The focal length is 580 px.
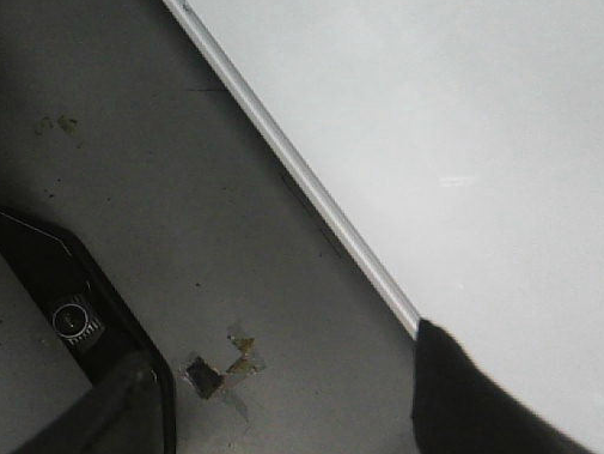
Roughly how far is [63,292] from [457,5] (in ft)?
2.381

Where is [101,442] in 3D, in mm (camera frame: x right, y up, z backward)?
(-28, -30, -82)

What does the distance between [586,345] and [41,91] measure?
34.75 inches

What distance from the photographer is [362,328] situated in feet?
3.194

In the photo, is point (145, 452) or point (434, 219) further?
point (434, 219)

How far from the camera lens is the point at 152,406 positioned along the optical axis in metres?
0.106

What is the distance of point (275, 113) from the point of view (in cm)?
44.8

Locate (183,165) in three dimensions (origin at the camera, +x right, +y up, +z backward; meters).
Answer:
(-0.194, 0.100, -0.954)

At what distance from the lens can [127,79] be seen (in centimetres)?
95.5

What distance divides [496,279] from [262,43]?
23.1 cm

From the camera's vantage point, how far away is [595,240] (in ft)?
1.050

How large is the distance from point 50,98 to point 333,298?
56.2cm

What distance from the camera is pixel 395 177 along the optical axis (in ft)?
1.306

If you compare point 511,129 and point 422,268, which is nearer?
point 511,129

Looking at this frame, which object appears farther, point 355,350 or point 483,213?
point 355,350

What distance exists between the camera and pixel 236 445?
941 mm

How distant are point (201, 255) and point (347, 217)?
544mm

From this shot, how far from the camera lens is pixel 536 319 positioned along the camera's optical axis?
36.3 cm

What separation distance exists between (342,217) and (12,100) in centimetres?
72.4

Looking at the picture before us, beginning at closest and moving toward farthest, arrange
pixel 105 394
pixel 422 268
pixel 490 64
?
pixel 105 394 → pixel 490 64 → pixel 422 268

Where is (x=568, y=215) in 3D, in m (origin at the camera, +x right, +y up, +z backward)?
(0.145, 0.006, -0.324)

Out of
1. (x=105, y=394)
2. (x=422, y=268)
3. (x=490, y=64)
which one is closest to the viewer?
(x=105, y=394)

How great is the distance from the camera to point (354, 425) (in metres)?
0.962
